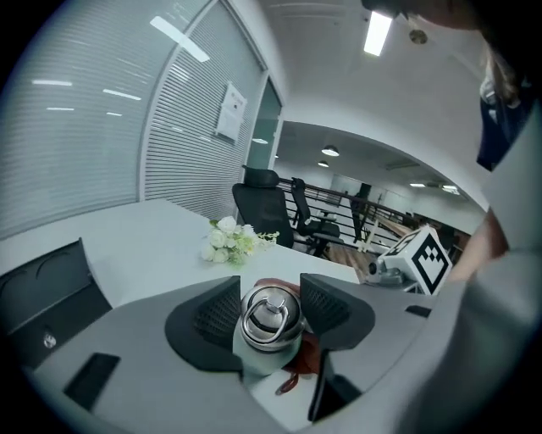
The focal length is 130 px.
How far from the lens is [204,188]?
1006mm

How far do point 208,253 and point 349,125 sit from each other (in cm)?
283.5

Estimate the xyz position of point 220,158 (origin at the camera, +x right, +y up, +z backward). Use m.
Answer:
(-0.446, 0.517, -1.072)

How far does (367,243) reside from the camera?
94.83 inches

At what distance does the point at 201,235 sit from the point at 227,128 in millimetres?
1033

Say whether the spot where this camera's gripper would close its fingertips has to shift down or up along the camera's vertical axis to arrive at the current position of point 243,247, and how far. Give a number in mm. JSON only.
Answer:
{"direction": "down", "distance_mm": 28}

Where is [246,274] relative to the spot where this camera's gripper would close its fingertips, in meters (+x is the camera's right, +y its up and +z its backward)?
(-0.061, -0.087, -0.171)

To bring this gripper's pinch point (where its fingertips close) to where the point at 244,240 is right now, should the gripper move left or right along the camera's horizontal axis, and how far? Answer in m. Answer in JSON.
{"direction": "left", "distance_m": 0.069}

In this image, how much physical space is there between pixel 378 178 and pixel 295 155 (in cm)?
260.6

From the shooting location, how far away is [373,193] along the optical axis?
3.206m

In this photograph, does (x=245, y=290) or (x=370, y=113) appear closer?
(x=245, y=290)

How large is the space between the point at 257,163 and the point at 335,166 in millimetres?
2793

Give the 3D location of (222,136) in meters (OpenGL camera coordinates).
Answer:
(-0.415, 0.693, -0.987)

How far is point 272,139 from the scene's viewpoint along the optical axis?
82.34 inches

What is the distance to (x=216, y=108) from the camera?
2.598ft

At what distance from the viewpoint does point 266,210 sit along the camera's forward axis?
2.972ft

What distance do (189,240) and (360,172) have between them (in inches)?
169.67

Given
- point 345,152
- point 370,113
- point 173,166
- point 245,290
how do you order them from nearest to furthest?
point 245,290 → point 173,166 → point 370,113 → point 345,152

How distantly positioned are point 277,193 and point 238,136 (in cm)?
77.1

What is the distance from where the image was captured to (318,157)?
3.561 meters

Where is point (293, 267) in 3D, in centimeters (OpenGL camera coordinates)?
(6.7, -14.7, -33.7)

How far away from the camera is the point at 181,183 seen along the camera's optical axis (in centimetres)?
77.6

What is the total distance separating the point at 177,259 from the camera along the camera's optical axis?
10.31 inches

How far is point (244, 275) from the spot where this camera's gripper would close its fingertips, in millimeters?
200

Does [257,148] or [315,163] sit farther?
[315,163]

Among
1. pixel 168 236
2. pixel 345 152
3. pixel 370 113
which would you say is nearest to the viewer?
pixel 168 236
